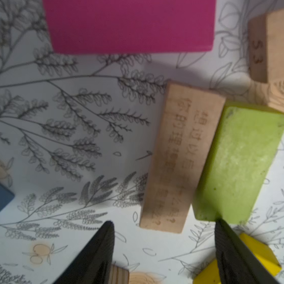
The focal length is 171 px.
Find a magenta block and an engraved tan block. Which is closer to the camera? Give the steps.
Magenta block: pixel (133, 14), depth ≈ 5.9 cm
Engraved tan block: pixel (179, 158), depth ≈ 8.1 cm
Comparison: 5.9 < 8.1
Answer: magenta block
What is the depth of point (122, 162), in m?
0.096
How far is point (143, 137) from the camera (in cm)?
9.2
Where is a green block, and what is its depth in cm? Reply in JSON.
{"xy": [240, 161], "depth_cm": 8.1}
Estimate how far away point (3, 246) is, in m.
0.116
